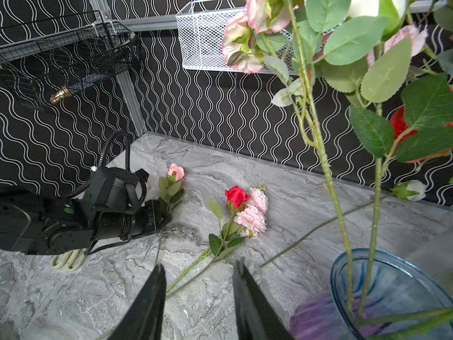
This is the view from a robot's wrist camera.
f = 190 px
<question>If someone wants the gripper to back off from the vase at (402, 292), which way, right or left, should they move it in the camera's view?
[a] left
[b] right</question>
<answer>[a]</answer>
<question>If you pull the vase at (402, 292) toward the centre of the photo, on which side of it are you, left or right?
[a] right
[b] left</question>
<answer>[b]</answer>
